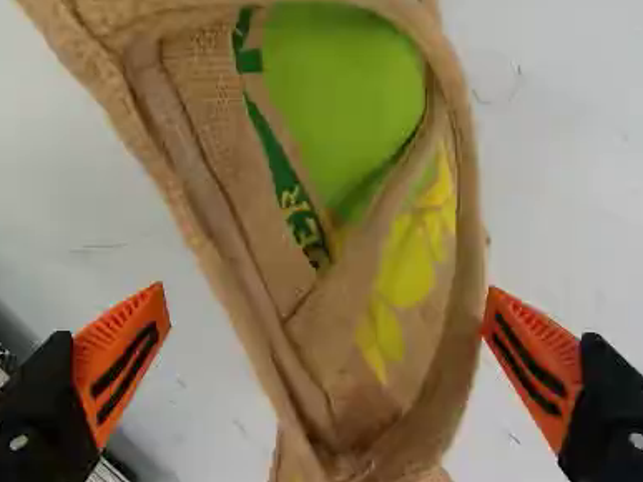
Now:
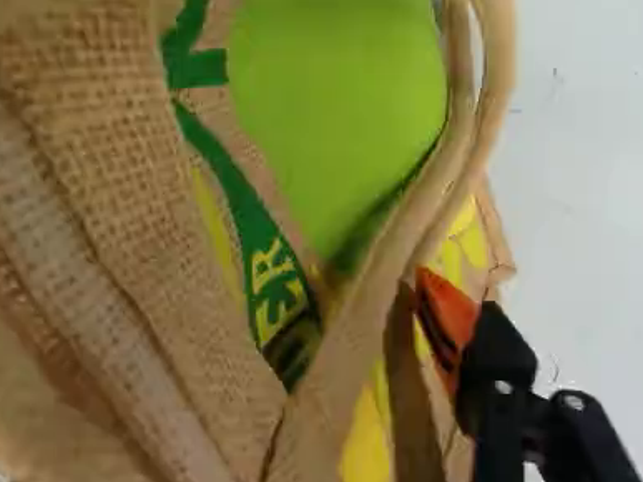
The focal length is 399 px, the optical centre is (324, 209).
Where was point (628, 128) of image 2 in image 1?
[584, 118]
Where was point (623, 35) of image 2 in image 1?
[577, 39]
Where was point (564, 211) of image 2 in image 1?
[531, 191]
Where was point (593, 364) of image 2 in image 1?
hidden
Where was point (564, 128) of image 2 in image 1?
[529, 118]
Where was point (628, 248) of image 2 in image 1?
[589, 223]
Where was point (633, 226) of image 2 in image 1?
[592, 204]
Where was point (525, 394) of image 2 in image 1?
moved
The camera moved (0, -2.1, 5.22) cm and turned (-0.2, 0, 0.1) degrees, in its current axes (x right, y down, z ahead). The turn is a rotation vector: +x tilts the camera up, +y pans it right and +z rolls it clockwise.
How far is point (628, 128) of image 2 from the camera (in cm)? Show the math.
Match in image 1: (584, 118)
Lens distortion: small
With the camera's turn undone = (584, 118) rotated by (0.2, 0, -0.1) degrees = (584, 116)
Disparity in x = 584 - 628 = -44 px
Pixels from centre = 584 - 324 = 260 px
Depth = (focal length · move right - pixels from centre · move ahead) / disparity = (399 · 0 - 260 · 5.22) / (-44) = (0 - 1357.2) / (-44) = -1357.2 / (-44) = 30.8 cm
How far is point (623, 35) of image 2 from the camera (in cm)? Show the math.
Match in image 1: (577, 39)
Lens distortion: small
With the camera's turn undone = (577, 39) rotated by (0.2, 0, -0.1) degrees = (577, 37)
Disparity in x = 577 - 623 = -46 px
Pixels from centre = 577 - 324 = 253 px
Depth = (focal length · move right - pixels from centre · move ahead) / disparity = (399 · 0 - 253 · 5.22) / (-46) = (0 - 1320.66) / (-46) = -1320.66 / (-46) = 28.7 cm
